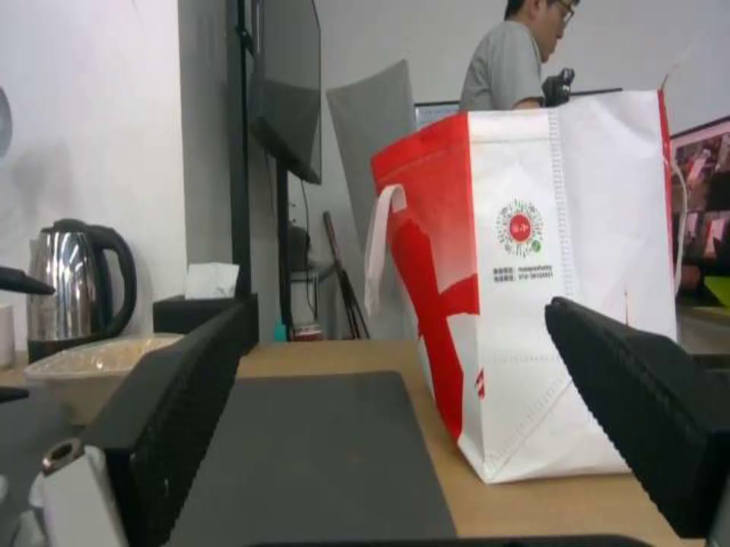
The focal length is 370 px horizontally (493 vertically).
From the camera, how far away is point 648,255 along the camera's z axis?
0.367 m

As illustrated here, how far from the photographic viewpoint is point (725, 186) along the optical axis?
1084 mm

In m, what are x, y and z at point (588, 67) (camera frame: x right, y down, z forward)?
(1.649, -1.170, 2.704)

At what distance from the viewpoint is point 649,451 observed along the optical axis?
82 mm

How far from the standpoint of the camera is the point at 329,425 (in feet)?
1.680

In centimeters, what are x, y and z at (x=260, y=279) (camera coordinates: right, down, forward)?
(-40.1, 1.5, 134.0)

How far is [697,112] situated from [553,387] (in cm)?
336.4

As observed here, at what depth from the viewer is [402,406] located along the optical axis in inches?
22.70

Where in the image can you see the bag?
[548,289]

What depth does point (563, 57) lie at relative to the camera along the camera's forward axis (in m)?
2.712

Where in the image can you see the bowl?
(83,365)

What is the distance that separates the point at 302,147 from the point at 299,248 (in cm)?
82.7

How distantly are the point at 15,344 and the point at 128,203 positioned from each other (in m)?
0.375

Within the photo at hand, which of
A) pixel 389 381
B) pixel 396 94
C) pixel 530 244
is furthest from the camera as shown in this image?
pixel 396 94

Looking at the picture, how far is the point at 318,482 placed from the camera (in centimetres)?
38.5

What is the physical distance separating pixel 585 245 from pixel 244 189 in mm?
882

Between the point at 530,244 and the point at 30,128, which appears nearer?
the point at 530,244

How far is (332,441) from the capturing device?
467mm

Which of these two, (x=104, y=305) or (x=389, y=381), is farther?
(x=104, y=305)
